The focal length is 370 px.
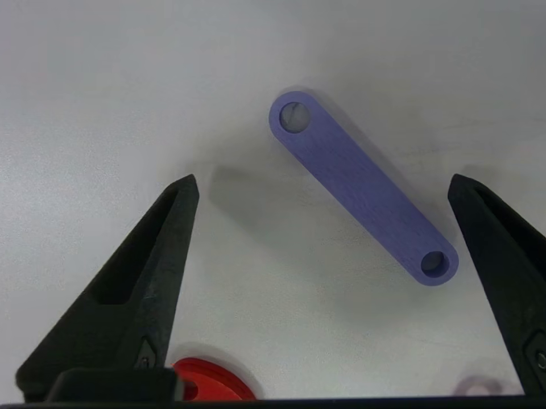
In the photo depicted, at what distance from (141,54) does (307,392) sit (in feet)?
0.470

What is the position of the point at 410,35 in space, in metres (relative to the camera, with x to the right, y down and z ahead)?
(0.047, -0.057, 0.119)

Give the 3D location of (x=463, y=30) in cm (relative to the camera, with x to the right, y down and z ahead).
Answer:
(6.4, -5.9, 11.8)

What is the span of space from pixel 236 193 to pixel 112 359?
76mm

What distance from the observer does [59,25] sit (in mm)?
127

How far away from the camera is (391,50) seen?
121 millimetres

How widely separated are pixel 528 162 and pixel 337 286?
8.3cm

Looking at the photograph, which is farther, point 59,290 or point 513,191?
point 59,290

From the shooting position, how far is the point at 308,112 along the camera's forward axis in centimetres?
12.5

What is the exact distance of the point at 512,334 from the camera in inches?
3.39

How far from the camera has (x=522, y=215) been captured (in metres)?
0.129

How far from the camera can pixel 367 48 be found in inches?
4.78

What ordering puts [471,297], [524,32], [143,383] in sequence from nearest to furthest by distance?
[143,383] → [524,32] → [471,297]

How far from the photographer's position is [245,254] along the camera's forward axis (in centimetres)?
14.0

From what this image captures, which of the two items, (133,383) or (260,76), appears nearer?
(133,383)

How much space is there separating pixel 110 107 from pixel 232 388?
4.53 inches

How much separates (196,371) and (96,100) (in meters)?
0.107

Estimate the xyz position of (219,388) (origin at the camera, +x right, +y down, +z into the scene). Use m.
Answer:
(-0.021, 0.072, 0.145)

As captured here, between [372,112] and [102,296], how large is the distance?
9.9 centimetres

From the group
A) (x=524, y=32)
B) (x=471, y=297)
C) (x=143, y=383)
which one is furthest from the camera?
(x=471, y=297)

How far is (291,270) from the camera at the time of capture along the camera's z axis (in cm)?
14.0

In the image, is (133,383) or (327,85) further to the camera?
(327,85)

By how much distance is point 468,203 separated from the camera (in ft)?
0.345
